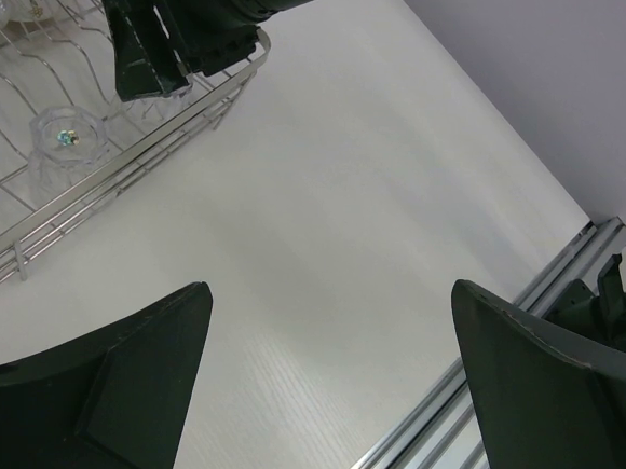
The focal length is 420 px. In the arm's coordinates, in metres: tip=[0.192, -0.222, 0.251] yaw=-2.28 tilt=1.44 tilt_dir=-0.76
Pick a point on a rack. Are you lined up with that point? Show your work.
Rack: at (35, 65)
Spot straight below the gripper: (214, 406)
Offset right in the image ≈ -0.222 m
Offset up in the image ≈ 0.292 m
Image right, in the arm's axes = (cos(yaw), sin(yaw)) = (cos(-2.28), sin(-2.28)) = (-0.651, -0.759)
Image up, in the arm's axes = (-sin(yaw), cos(yaw)) = (0.759, -0.651)
Move = offset right * image right + offset up * image up = -0.222 * (-0.651, -0.759) + 0.292 * (0.759, -0.651) = (0.366, -0.022) m
Goal = tip + move = (0.192, -0.222) + (0.366, -0.022) = (0.558, -0.244) m
Distance to move = sqrt(0.366^2 + (-0.022)^2) = 0.367 m
Lined up (within 0.02 m)? 0.367 >= 0.02, so no
